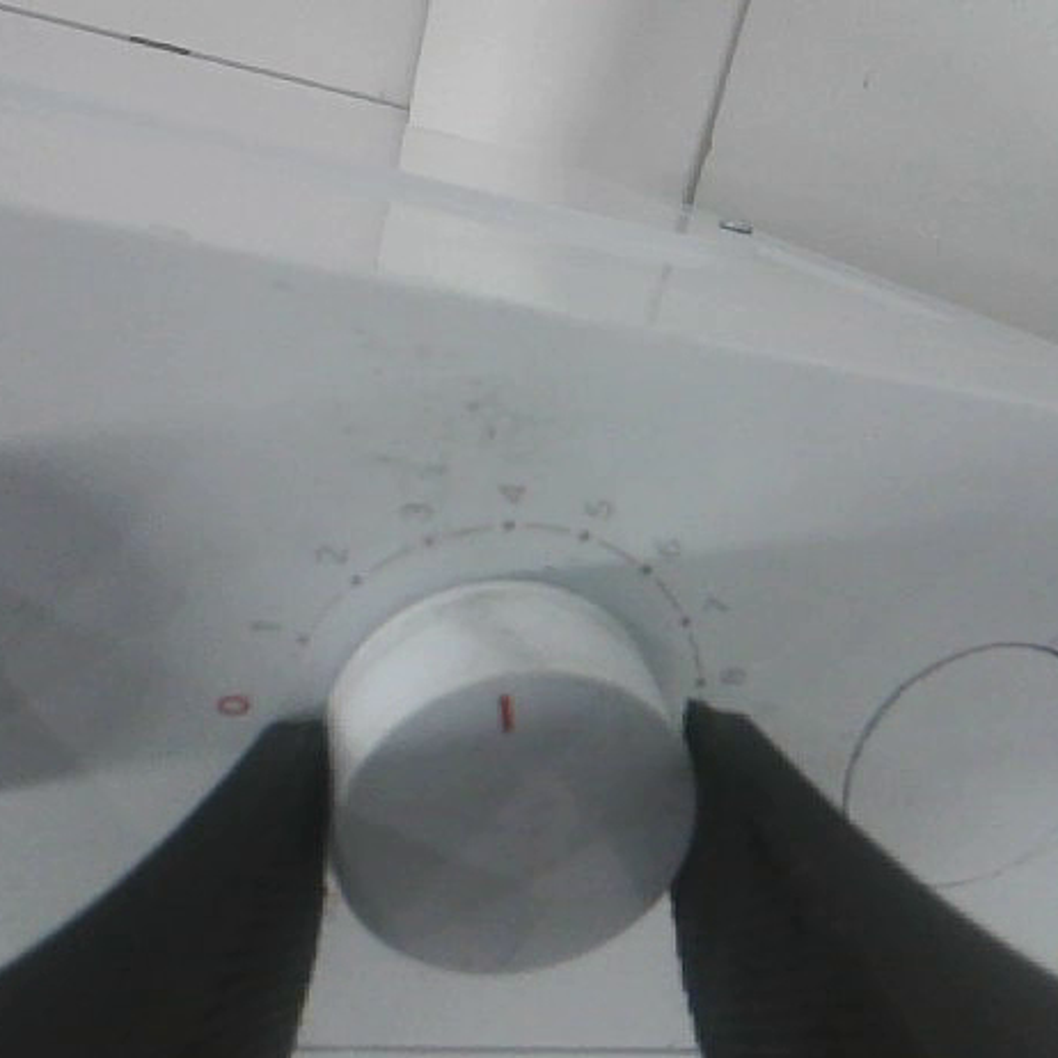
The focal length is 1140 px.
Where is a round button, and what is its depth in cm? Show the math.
Pixel: (514, 791)
Edges: (505, 582), (519, 969)
Apparent size = sqrt((519 - 505)^2 + (969 - 582)^2) = 387 px
Physical size: about 3.9 cm
Distance from the camera = focal length * physical size / apparent size = 1140 * 3.9 / 387 = 11.5 cm
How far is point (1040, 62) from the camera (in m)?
0.22
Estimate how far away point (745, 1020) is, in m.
0.09
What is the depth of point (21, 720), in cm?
11.5
